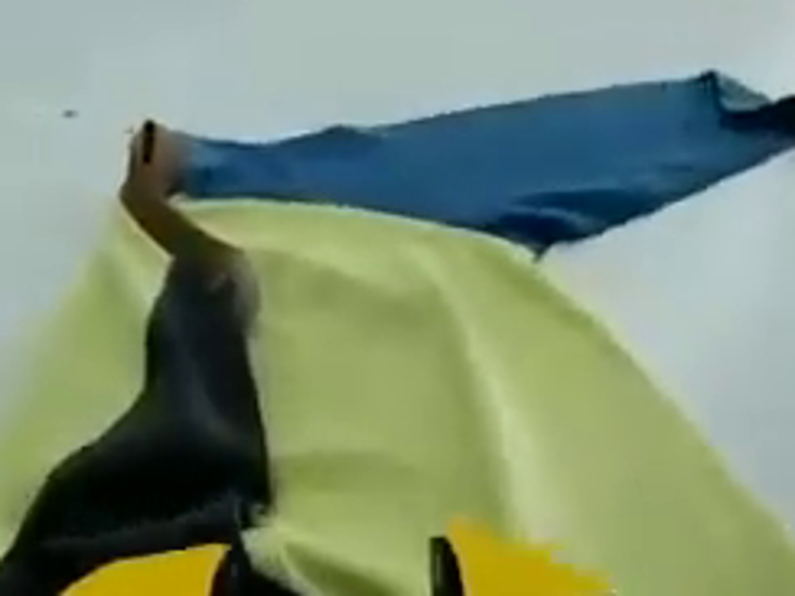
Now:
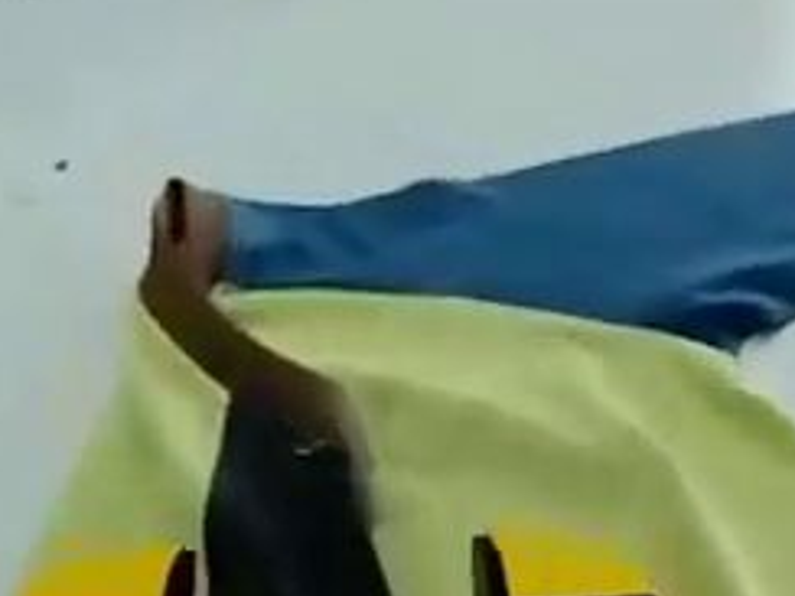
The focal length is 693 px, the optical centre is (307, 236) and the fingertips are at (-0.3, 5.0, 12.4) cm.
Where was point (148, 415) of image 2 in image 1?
[116, 275]
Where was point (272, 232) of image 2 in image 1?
[218, 161]
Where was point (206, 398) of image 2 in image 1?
[156, 262]
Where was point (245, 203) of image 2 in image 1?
[200, 140]
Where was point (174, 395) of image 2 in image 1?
[136, 262]
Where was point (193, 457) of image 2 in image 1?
[143, 297]
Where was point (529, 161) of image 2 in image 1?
[425, 113]
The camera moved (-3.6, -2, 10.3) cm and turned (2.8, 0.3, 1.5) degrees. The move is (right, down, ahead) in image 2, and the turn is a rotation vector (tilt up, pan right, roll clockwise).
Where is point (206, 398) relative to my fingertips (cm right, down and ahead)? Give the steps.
Match in image 1: (156, 262)
Lens distortion: small
Corrected for the turn = (156, 262) rotated by (-2.8, -0.3, -1.5) degrees = (153, 300)
Shift in y = 300 - 398 = -98 px
Pixels from centre = 300 - 236 = 64 px
Depth = (focal length · move down - pixels from centre · move ahead) / shift = (693 · (-2) - 64 · 10.3) / (-98) = (-1386 - 659.2) / (-98) = -2045.2 / (-98) = 20.9 cm
Right of the camera = (x - centre x) · depth / focal length = (206 - 307) · 20.9 / 693 = -3.0 cm
Down from the camera = (y - centre y) · depth / focal length = (398 - 236) · 20.9 / 693 = 4.9 cm
Offset = (right, down, depth) - fingertips = (-3.0, 4.9, 20.9) - (-0.3, 5.0, 12.4) = (-2.7, -0.1, 8.5) cm
Between the fingers? no
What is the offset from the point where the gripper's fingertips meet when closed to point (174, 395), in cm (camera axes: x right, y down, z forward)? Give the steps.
Match in image 1: (136, 262)
Lens distortion: small
Corrected for the turn = (136, 262) rotated by (-2.8, -0.3, -1.5) degrees = (133, 301)
Shift in y = 301 - 395 = -94 px
Pixels from centre = 301 - 236 = 65 px
Depth = (focal length · move down - pixels from centre · move ahead) / shift = (693 · (-2) - 65 · 10.3) / (-94) = (-1386 - 669.5) / (-94) = -2055.5 / (-94) = 21.9 cm
Right of the camera ≈ -4.4 cm
Down from the camera ≈ 5.2 cm
Offset = (right, down, depth) - fingertips = (-4.4, 5.2, 21.9) - (-0.3, 5.0, 12.4) = (-4.1, 0.2, 9.5) cm
Between the fingers? no
